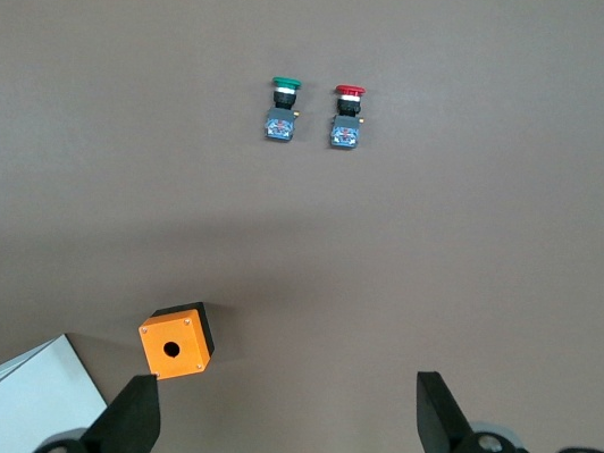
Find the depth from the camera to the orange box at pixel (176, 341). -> Approximately 0.59 m.
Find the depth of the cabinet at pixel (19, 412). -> Approximately 0.52 m.
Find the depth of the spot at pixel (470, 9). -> Approximately 0.56 m.
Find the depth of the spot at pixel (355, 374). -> Approximately 0.66 m.
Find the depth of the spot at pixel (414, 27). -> Approximately 0.57 m.
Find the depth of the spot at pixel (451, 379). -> Approximately 0.65 m.
